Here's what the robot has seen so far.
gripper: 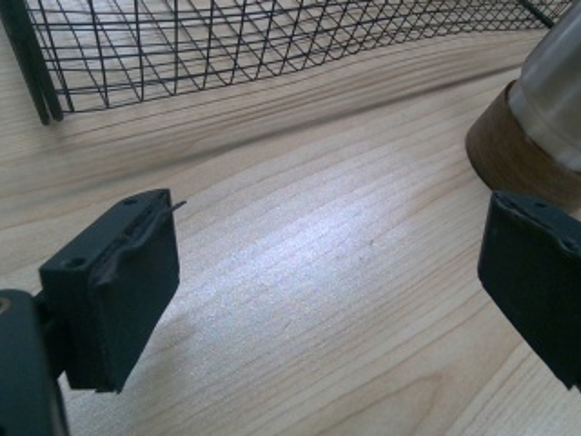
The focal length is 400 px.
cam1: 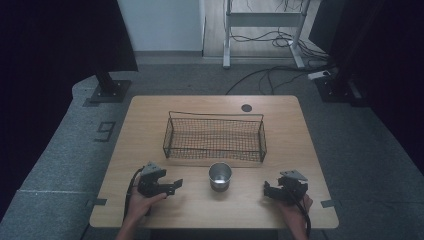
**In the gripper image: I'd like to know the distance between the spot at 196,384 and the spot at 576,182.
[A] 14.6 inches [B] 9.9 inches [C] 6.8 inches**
[C] 6.8 inches

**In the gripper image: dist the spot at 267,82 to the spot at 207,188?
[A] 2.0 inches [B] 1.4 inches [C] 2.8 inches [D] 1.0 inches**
[C] 2.8 inches

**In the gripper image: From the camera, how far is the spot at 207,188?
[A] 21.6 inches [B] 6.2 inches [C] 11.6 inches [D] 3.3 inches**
[B] 6.2 inches

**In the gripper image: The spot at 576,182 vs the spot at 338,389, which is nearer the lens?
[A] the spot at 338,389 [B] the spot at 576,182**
[A] the spot at 338,389

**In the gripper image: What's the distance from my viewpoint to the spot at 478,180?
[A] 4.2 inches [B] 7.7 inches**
[B] 7.7 inches

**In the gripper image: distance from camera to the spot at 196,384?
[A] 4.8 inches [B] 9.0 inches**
[A] 4.8 inches

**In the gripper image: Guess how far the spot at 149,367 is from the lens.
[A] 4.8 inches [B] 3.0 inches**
[A] 4.8 inches

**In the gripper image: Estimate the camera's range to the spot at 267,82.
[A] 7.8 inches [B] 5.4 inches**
[A] 7.8 inches

